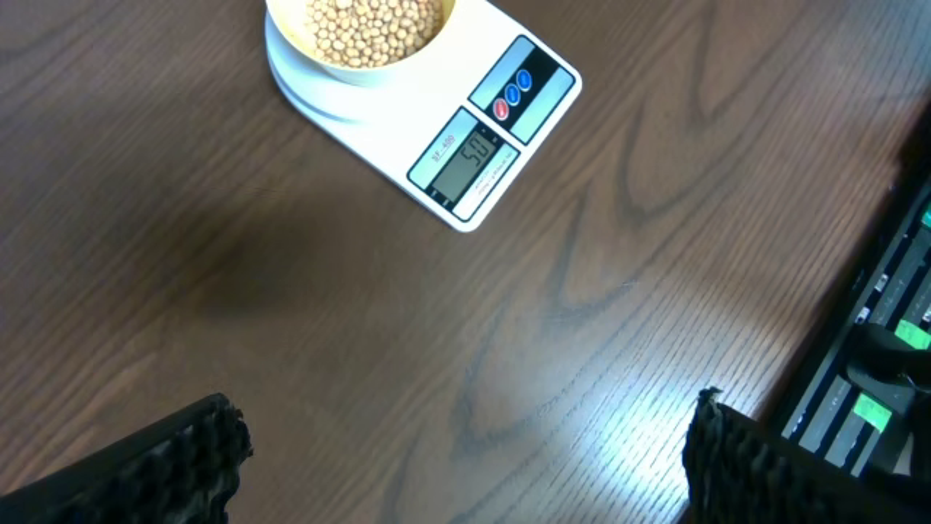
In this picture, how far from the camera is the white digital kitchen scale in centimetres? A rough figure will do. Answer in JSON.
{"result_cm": 34}
